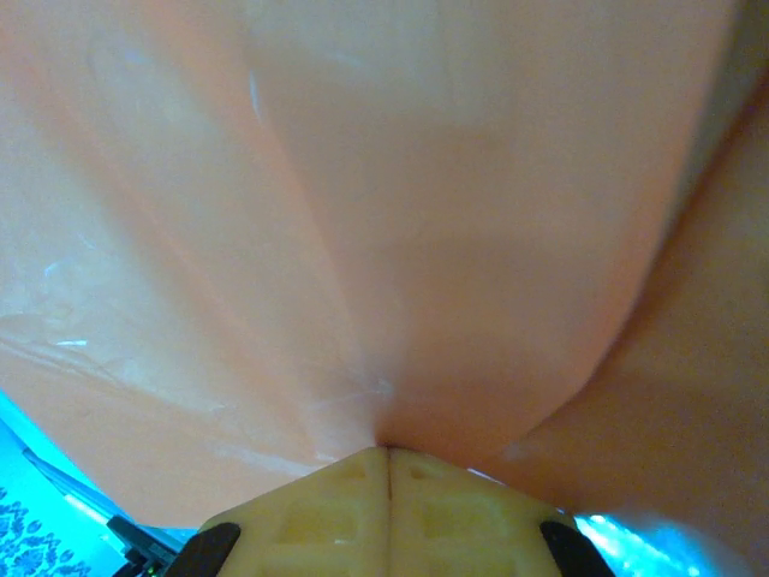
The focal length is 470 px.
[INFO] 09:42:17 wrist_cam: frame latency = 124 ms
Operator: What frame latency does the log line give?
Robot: 124 ms
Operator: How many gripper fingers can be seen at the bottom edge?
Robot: Two fingers
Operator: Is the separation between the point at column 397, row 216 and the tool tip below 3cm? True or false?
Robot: false
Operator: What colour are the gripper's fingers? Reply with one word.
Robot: Yellow
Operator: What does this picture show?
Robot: A close-up of a large, thin, shiny orange sheet, creased and hanging in folds, with the tips of a gripper touching it at the bottom.
